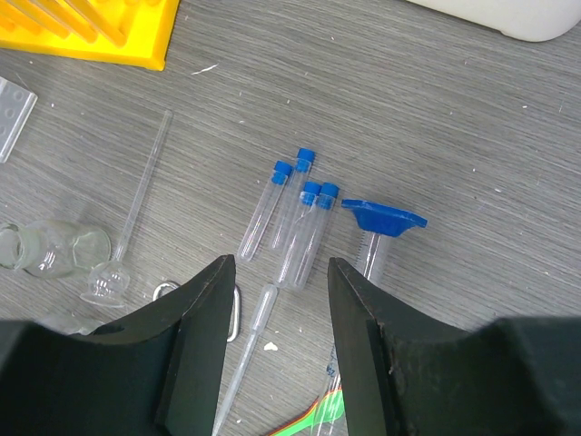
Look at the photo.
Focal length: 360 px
Which sideways direction, as seen in the image, moves the gripper toward the yellow rack at 128,32?
A: left B: right
A
Seen in this image, does the gripper lie left or right of the plastic pipette at 269,294?
A: left B: right
B
Is the blue-capped test tube at 283,170 located up or down from the yellow rack at 128,32, as seen in the picture?
A: down B: up
A
The blue-capped test tube at 283,170 is the destination. Which way should the yellow rack at 128,32 be pushed: left or right?
A: left B: right
B
For the blue-capped test tube at 283,170 to reach the plastic pipette at 269,294, which vertical direction in the image does it need to move?
A: up B: down
B
Would a 60 millimeters advance of the gripper push its fingertips past the spot where they're even with the blue-capped test tube at 283,170?
A: Yes B: No
B
